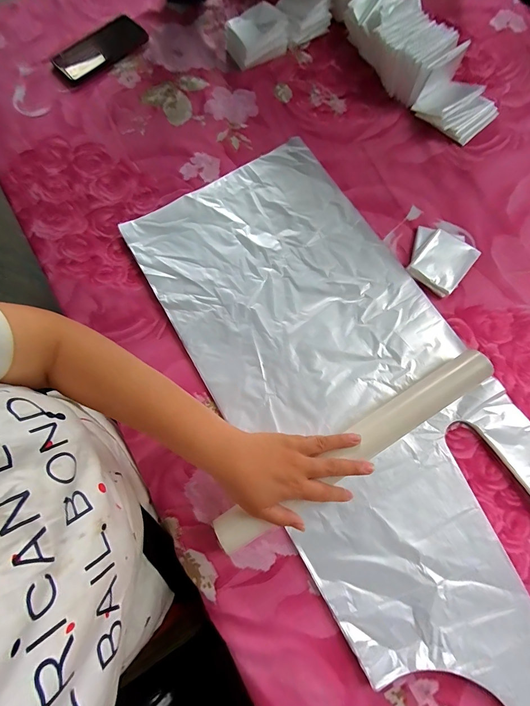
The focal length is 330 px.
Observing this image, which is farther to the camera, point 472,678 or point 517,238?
point 517,238

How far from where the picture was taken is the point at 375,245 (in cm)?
46.2

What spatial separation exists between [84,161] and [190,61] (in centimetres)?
23.5

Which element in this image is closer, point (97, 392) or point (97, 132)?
point (97, 392)

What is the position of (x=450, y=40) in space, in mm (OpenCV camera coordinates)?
(262, -441, 467)

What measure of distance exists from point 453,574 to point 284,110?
2.195 ft

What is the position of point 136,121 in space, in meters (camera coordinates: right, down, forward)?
(-0.201, -0.360, 0.504)

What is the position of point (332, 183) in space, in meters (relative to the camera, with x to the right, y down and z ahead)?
(0.099, -0.250, 0.483)

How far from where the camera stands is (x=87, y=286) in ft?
1.46

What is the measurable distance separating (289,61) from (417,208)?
1.089 feet

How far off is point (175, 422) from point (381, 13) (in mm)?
666

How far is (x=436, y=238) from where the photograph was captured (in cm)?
45.4

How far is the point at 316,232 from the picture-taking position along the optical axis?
467 millimetres

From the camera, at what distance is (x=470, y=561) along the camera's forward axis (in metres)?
0.35

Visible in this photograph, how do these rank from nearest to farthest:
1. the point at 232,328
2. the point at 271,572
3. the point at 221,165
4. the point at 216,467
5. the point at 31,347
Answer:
the point at 31,347
the point at 216,467
the point at 271,572
the point at 232,328
the point at 221,165

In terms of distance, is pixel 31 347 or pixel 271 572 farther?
pixel 271 572

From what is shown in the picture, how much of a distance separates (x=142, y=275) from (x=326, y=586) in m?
0.45

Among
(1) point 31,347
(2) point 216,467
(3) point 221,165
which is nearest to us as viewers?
(1) point 31,347

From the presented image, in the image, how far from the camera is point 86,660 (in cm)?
20.1

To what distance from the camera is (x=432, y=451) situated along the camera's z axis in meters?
0.39

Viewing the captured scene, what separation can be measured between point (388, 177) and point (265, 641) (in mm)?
620

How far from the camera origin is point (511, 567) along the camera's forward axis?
351mm

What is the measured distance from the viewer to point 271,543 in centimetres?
36.6
